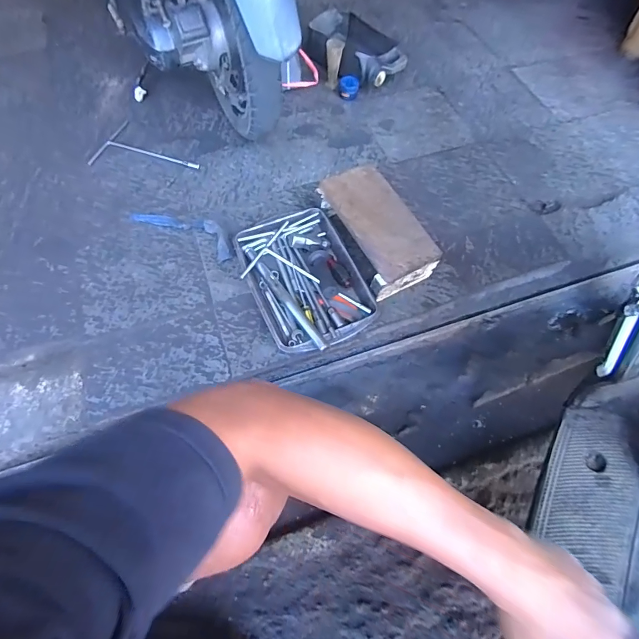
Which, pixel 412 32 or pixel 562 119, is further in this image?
pixel 412 32

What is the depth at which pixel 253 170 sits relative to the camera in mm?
1078

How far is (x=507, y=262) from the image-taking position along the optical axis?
0.967m

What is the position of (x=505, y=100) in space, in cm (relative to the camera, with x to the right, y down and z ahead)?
(61.1, -72.1, 125.7)

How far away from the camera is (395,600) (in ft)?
2.231

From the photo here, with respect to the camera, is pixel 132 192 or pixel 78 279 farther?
pixel 132 192

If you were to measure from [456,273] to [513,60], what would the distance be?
0.953 metres

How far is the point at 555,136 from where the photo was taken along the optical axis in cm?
119.3

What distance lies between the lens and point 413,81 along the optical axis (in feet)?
4.256

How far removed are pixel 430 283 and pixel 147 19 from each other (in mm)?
914

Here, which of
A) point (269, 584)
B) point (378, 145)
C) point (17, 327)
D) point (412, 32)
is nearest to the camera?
point (269, 584)

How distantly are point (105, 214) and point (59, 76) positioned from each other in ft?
2.090

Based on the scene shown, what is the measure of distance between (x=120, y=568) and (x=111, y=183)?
1.102 metres

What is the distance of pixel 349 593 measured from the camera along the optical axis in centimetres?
68.0

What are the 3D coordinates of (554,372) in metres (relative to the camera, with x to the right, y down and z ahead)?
(0.535, 0.120, 0.875)

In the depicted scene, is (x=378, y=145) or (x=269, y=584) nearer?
(x=269, y=584)

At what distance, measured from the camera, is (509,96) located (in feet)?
4.144

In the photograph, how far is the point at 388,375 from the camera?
0.882 m

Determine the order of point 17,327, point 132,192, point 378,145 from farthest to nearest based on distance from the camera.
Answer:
point 378,145, point 132,192, point 17,327

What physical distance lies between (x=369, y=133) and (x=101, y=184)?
2.592 feet

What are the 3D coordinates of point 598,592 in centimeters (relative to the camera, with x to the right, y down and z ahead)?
(21.9, 21.5, 30.3)

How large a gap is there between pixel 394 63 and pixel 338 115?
0.255 m

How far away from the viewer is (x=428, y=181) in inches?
42.68
